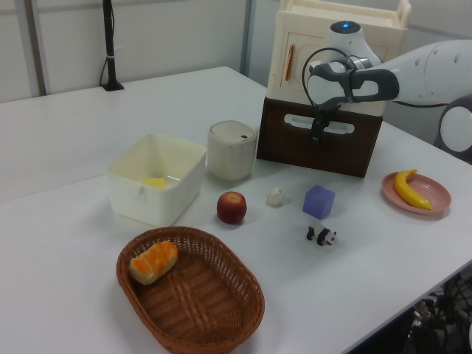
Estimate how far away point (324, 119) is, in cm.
119.9
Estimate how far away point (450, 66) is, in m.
0.731
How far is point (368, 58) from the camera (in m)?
0.997
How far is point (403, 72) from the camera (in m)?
0.810
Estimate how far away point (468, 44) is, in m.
0.725
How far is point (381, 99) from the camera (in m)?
0.854
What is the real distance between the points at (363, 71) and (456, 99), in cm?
18.9
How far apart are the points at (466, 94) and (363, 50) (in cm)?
32.3
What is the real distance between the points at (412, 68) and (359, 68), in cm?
19.5
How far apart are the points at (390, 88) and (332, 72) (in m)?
0.161
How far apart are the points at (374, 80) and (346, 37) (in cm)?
20.2
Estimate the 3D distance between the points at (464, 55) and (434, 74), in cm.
5.5
